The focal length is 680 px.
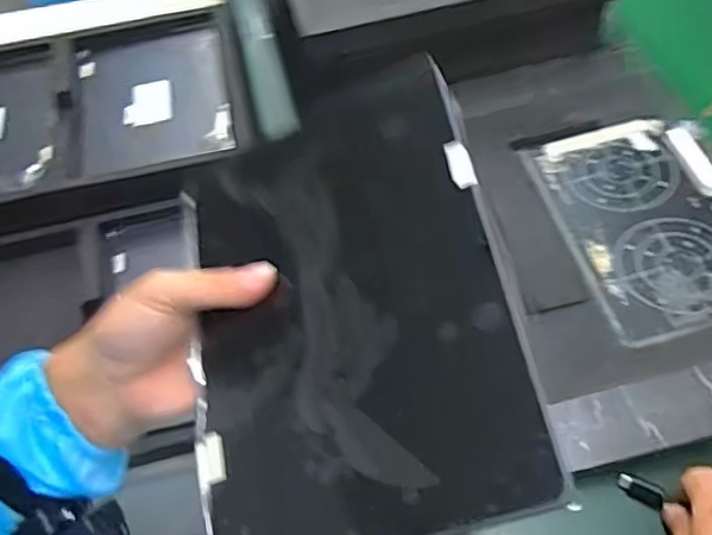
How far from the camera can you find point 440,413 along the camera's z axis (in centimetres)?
29.2

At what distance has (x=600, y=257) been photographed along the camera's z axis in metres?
0.521

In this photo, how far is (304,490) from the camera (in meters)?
0.301

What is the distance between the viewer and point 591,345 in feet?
1.568

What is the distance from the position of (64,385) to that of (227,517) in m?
0.134

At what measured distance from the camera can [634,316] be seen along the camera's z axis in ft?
1.596

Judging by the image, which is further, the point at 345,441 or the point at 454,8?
the point at 454,8

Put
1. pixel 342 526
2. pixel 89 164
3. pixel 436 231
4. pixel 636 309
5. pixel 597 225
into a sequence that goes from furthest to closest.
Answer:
pixel 89 164 > pixel 597 225 > pixel 636 309 > pixel 436 231 > pixel 342 526

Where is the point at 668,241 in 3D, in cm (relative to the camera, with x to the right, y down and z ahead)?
(24.2, -1.9, 52.0)

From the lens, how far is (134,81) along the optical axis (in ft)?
2.770

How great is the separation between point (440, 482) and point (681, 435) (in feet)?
0.777

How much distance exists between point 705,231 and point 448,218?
287 mm

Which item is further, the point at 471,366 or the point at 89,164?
the point at 89,164

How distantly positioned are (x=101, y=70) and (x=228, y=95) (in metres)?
0.173

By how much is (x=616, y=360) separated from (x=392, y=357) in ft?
0.752

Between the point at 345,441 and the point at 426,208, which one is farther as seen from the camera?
the point at 426,208

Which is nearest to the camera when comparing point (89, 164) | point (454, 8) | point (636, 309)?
point (636, 309)

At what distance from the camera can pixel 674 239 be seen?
51.9 cm

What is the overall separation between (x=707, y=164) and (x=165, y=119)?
0.568m

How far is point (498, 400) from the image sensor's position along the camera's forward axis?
28.3cm

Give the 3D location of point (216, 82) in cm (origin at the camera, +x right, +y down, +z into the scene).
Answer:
(-16.2, -21.4, 82.8)

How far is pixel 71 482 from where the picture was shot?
1.258 ft

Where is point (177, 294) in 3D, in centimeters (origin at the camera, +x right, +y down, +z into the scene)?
(-9.4, 1.5, 36.4)
